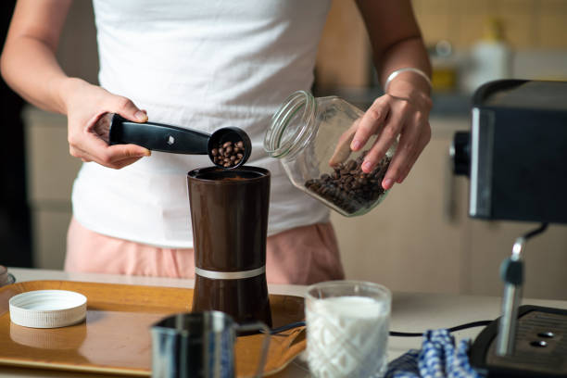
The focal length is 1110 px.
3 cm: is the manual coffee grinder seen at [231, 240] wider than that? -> yes
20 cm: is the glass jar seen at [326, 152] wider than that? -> no
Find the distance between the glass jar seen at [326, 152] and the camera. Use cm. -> 124.7 cm
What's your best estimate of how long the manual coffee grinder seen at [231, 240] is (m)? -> 0.166 m
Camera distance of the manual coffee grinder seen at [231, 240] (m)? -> 1.192 m
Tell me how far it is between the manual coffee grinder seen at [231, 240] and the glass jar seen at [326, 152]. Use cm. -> 15.3 cm
